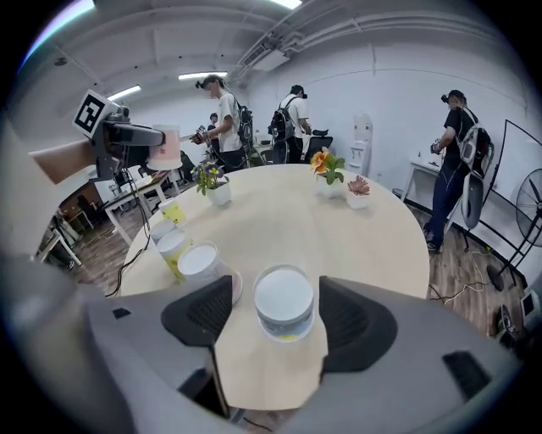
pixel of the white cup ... (284, 299)
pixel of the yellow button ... not visible
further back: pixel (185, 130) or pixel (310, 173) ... pixel (185, 130)
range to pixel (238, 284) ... 186 millimeters
